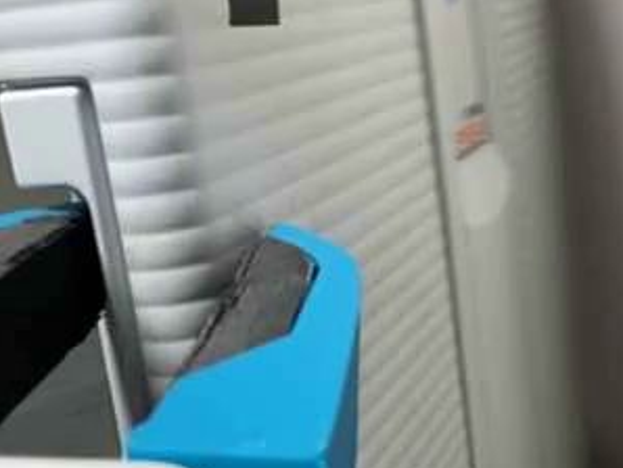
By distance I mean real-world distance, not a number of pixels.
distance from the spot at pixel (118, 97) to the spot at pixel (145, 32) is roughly 0.9 centimetres
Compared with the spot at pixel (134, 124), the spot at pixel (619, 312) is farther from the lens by 24.7 centimetres.
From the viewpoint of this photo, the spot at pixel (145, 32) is 11.8 centimetres away.
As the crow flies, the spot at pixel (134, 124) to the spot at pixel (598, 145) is 27.7 centimetres.
